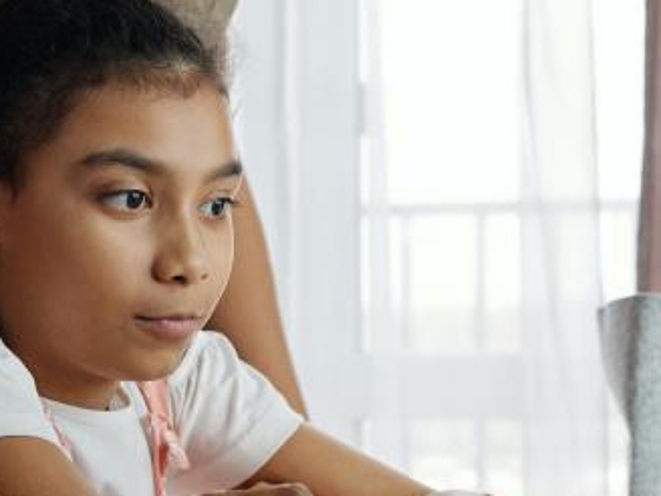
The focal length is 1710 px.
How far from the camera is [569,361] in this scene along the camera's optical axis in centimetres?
230

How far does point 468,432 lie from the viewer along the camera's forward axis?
2.40 meters

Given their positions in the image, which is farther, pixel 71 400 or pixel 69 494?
pixel 71 400

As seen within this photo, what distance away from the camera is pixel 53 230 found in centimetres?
91

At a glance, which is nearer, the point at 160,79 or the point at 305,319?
the point at 160,79

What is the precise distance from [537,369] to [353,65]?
1.64 ft

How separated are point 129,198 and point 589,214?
1442 millimetres

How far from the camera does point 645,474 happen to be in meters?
1.15

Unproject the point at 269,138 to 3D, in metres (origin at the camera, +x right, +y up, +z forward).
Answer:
(-0.09, 0.16, 2.44)

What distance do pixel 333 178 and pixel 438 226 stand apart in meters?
0.17

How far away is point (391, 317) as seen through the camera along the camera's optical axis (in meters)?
2.40

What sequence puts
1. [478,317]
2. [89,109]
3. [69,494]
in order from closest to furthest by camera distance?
[69,494], [89,109], [478,317]

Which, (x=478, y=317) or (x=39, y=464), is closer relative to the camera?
(x=39, y=464)

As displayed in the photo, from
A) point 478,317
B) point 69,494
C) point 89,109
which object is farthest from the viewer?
point 478,317

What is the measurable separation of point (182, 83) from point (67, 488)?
276mm

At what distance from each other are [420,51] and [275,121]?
230 millimetres

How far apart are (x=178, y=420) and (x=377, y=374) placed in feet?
4.48

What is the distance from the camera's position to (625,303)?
1172 mm

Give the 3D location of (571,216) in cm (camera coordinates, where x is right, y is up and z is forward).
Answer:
(33, 4, 229)

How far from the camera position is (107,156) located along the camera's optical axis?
91 cm

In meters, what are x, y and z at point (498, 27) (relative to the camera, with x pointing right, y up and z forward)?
(0.24, 0.31, 2.37)

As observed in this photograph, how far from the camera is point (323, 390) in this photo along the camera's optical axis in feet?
7.98

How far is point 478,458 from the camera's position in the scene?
239 centimetres
